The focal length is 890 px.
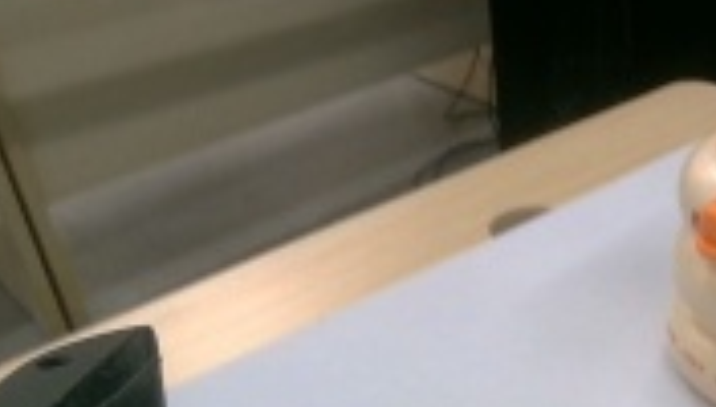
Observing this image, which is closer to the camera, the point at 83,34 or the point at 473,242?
the point at 473,242

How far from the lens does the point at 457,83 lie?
7.320ft

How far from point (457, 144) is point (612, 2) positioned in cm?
80.7

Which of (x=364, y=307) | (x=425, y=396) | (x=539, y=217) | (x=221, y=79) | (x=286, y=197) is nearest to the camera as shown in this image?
(x=425, y=396)

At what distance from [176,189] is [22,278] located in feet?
1.178

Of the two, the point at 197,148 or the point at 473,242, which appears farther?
the point at 197,148

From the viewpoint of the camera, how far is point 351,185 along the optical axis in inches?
80.64

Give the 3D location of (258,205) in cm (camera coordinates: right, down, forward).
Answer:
(-20.1, 0.9, 191.6)

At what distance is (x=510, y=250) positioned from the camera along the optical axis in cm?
45.5

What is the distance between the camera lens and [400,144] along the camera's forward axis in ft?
6.909

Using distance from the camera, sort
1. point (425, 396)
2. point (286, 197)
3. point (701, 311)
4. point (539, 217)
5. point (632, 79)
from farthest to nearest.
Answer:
point (286, 197) → point (632, 79) → point (539, 217) → point (425, 396) → point (701, 311)

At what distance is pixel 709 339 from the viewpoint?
322 mm

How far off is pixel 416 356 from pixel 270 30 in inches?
52.41

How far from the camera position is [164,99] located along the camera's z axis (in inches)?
62.56

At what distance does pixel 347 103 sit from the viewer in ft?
6.437

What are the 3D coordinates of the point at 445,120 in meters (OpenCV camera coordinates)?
(0.220, -0.202, 2.195)

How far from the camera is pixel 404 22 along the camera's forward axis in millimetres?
1811

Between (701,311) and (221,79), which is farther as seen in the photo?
(221,79)

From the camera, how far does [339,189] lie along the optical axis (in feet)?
6.654

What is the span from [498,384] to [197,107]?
132.6 centimetres

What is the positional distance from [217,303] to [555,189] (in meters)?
0.218

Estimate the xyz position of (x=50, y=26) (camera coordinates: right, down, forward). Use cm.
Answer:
(-45.4, -26.1, 145.2)

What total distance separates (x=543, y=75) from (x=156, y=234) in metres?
0.805
